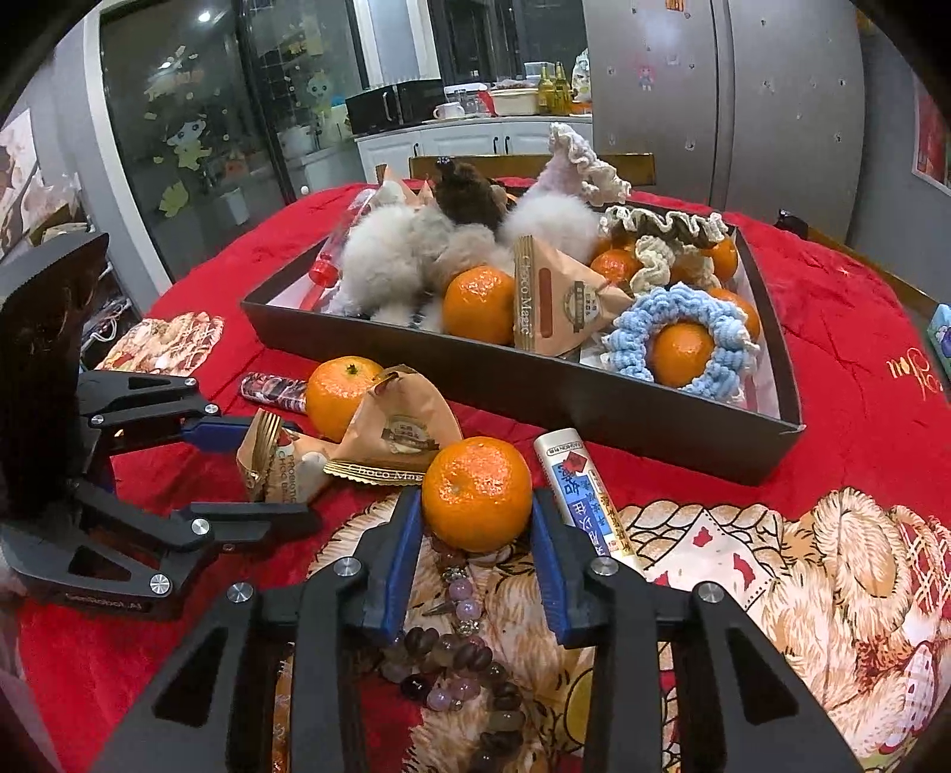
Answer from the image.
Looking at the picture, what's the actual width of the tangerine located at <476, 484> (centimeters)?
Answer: about 3.4 cm
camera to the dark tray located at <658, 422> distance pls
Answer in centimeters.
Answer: about 12.3 cm
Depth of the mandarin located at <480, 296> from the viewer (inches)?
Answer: about 6.4 in
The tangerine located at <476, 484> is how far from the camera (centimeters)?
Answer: about 10.5 cm
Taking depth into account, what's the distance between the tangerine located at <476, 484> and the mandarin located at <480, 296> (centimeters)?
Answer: about 9.1 cm
